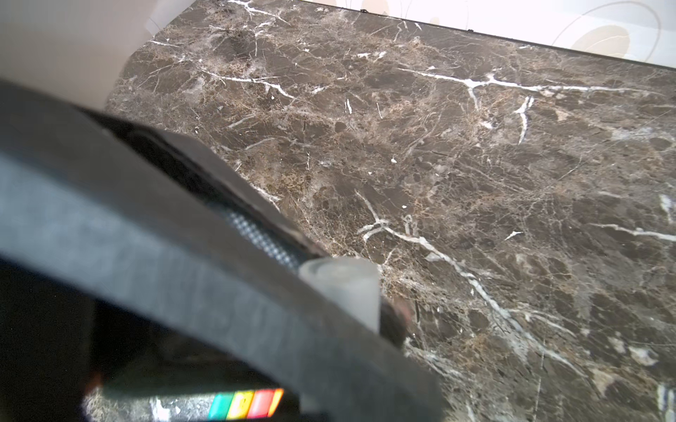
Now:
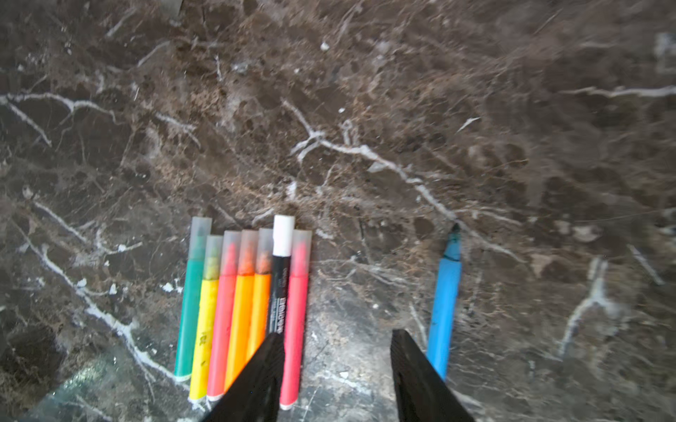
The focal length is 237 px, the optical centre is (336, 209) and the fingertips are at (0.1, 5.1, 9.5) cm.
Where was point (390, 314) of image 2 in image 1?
[446, 412]
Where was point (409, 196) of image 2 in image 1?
[463, 288]
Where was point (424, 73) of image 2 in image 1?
[473, 191]
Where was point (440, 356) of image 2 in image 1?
out of view
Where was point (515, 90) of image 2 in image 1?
[551, 216]
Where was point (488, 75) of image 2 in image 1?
[526, 201]
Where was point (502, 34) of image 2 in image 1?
[534, 175]
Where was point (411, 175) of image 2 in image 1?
[465, 269]
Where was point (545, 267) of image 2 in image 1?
[608, 386]
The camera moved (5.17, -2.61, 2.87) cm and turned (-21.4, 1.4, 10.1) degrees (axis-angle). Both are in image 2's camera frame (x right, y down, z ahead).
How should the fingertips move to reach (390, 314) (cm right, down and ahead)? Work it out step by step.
Same point in image 1: (446, 412)
Lens distortion: small
Without the rotation = (446, 412) rotated by (21.4, -1.4, -10.1) degrees = (440, 274)
Disparity in x = 440 - 390 = 50 px
Pixels from centre = 440 - 336 = 104 px
Depth = (focal length × move right - pixels from centre × move ahead) / disparity = (237 × 5.17 - 104 × 2.87) / 50 = (1225.29 - 298.48) / 50 = 926.81 / 50 = 18.5 cm
Right of the camera ≈ 4.3 cm
Down from the camera ≈ 7.6 cm
Offset = (right, down, depth) - fingertips = (4.3, 7.6, 18.5) - (0.1, 5.1, 9.5) = (4.2, 2.5, 9.0) cm
Would the fingertips close on that exact spot? no
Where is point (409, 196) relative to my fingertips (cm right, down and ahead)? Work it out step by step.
Same point in image 1: (463, 288)
Lens distortion: small
Without the rotation = (463, 288) rotated by (21.4, -1.4, -10.1) degrees = (455, 175)
Disparity in x = 455 - 409 = 46 px
Pixels from centre = 455 - 336 = 119 px
Depth = (focal length × move right - pixels from centre × move ahead) / disparity = (237 × 5.17 - 119 × 2.87) / 46 = (1225.29 - 341.53) / 46 = 883.76 / 46 = 19.2 cm
Right of the camera = (x - centre x) × depth / focal length = (409 - 336) × 19.2 / 237 = 5.9 cm
Down from the camera = (y - centre y) × depth / focal length = (196 - 209) × 19.2 / 237 = -1.1 cm
Offset = (right, down, depth) - fingertips = (5.9, -1.1, 19.2) - (0.1, 5.1, 9.5) = (5.8, -6.2, 9.7) cm
Would the fingertips close on that exact spot? no
